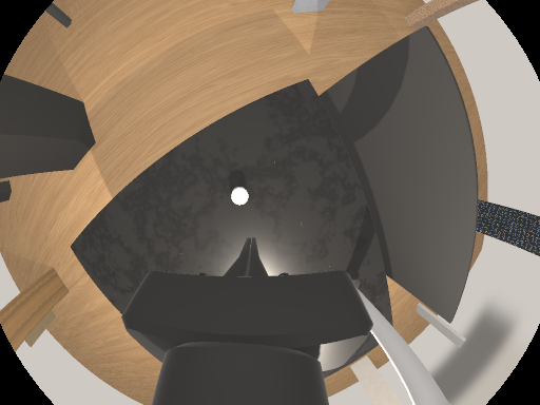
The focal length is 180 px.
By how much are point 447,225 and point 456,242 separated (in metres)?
0.072

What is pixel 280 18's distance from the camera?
87.6 centimetres

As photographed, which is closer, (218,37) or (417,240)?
(417,240)

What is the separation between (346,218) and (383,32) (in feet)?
6.771

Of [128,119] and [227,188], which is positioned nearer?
[227,188]

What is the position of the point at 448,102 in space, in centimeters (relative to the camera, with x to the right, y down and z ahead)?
(41.5, -23.1, 23.5)

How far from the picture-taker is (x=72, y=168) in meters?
0.768

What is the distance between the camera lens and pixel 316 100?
0.362m

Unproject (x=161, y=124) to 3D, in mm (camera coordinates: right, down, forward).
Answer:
(-654, -469, 913)

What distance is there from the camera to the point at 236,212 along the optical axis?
377 millimetres

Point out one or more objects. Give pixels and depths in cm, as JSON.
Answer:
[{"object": "cap", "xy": [239, 195], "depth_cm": 34.4}]

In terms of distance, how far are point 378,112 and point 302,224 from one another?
455 mm

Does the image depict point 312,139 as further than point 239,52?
No

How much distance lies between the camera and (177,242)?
0.365 m

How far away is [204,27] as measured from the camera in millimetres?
806

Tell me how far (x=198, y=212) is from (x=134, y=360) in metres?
2.537

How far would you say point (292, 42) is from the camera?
0.940 meters

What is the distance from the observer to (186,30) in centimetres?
78.3
